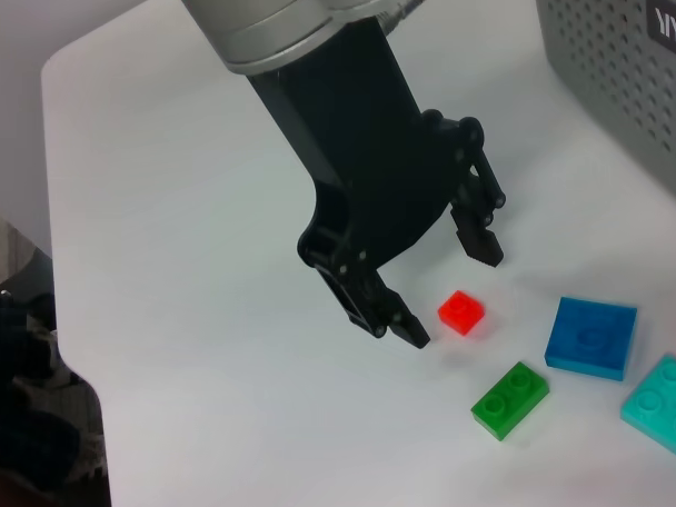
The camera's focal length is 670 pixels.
Report the point-to-point distance between the spot at pixel column 234, row 505 and the spot at pixel column 610, row 225.
(A) 18.4 inches (B) 8.8 inches
Answer: (B)
Seen from the camera, which is farther off, the spot at pixel column 237, row 244 or the spot at pixel column 560, row 435?
(A) the spot at pixel column 560, row 435 (B) the spot at pixel column 237, row 244
Answer: (B)
Distance between the small red block located at column 463, row 311 and the spot at pixel column 453, row 6 please
(A) 5.3 inches (B) 37.3 inches (C) 19.5 inches (D) 10.2 inches
Answer: (D)
The spot at pixel column 453, row 6 is less than 8 inches from camera, true?
(A) No (B) Yes
Answer: (A)
